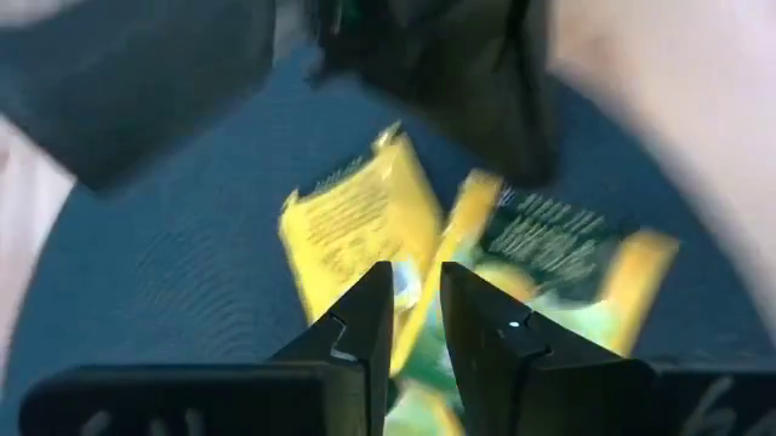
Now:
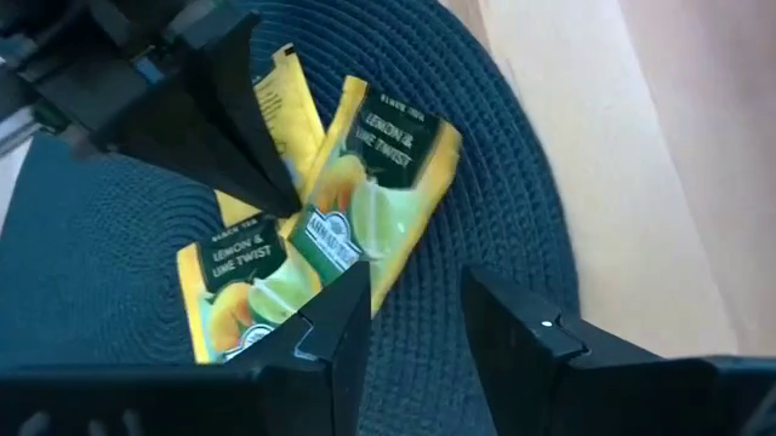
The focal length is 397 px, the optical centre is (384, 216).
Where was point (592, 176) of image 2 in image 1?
out of view
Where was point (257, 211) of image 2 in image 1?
hidden
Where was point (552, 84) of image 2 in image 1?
[741, 152]
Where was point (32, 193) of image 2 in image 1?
[54, 263]
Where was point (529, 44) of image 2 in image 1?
[701, 105]
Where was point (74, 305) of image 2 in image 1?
hidden
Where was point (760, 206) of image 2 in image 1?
out of view
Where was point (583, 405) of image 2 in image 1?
on the gripper
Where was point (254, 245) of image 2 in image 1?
hidden
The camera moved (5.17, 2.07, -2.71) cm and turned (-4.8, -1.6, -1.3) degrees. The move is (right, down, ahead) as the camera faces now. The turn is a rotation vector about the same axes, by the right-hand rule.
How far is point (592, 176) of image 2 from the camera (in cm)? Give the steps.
Same point in image 1: out of view, so can't triangulate
Estimated depth ≈ 13.1 cm
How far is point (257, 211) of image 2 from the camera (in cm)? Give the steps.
Same point in image 1: hidden, so can't triangulate
Estimated depth ≈ 17.9 cm
